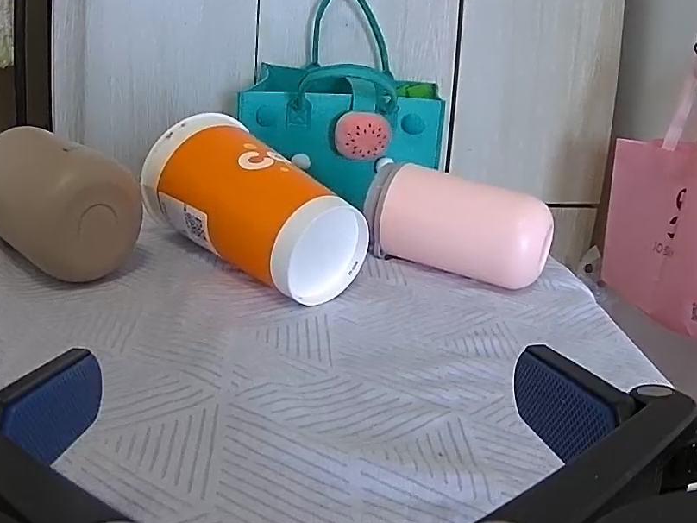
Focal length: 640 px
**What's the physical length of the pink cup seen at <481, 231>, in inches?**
~4.7 in

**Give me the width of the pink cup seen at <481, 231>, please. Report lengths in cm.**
~5.8 cm

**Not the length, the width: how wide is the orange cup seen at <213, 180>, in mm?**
~67 mm

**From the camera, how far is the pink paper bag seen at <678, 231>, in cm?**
~85.0 cm

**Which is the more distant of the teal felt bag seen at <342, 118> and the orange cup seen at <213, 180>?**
the teal felt bag

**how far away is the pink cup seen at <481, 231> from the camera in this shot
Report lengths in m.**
~0.377 m

